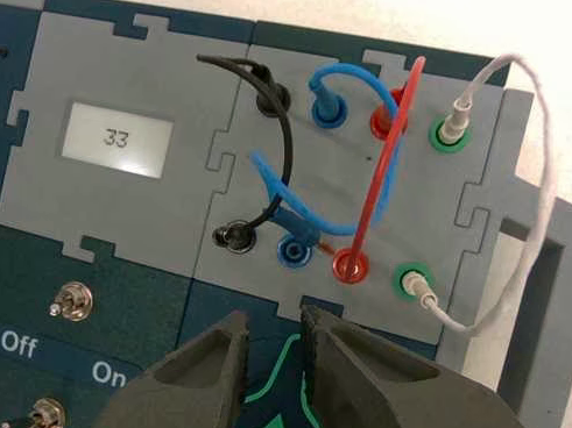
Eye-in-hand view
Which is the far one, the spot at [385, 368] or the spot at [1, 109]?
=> The spot at [1, 109]
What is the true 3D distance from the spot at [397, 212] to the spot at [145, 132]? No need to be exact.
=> 112 millimeters
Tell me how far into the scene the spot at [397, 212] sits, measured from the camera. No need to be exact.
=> 197 millimeters
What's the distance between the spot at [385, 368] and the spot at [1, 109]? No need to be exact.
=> 213 millimeters
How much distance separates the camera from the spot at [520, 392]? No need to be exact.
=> 189 millimeters
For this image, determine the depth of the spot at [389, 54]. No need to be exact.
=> 201 millimeters
